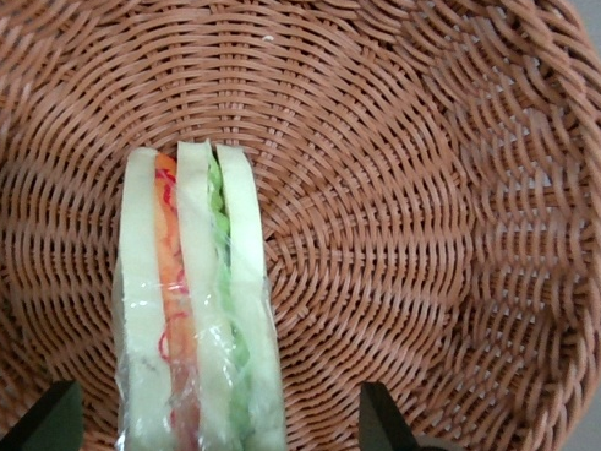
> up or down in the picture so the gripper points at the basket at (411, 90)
up
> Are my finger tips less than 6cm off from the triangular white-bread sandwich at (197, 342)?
yes
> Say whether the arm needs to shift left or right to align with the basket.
right
